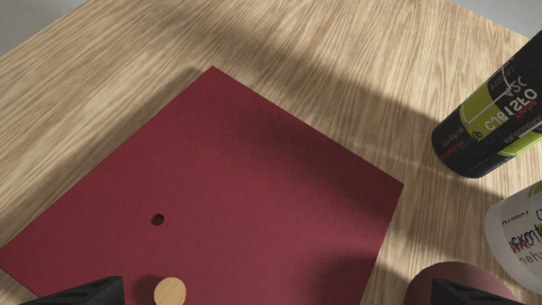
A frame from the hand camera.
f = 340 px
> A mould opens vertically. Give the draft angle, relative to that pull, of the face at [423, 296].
16 deg.
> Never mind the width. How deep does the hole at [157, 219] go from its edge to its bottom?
0.006 m.
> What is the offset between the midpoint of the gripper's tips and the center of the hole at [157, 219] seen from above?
0.067 m.
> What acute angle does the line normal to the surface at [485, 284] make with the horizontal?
67 deg.
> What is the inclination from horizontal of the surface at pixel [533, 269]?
89 deg.
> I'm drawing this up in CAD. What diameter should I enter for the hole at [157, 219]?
0.007 m.
